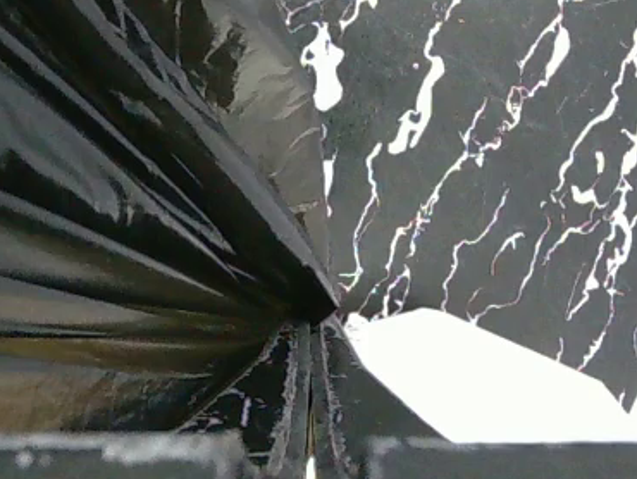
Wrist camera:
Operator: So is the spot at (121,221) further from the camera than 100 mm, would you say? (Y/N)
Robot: Y
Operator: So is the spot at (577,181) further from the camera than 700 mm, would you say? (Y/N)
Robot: N
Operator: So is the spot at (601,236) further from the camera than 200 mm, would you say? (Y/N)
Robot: Y
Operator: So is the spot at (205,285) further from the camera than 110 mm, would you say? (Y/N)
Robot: Y
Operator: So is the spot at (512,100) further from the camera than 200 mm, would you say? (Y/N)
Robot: Y
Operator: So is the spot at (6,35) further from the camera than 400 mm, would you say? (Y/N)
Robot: N
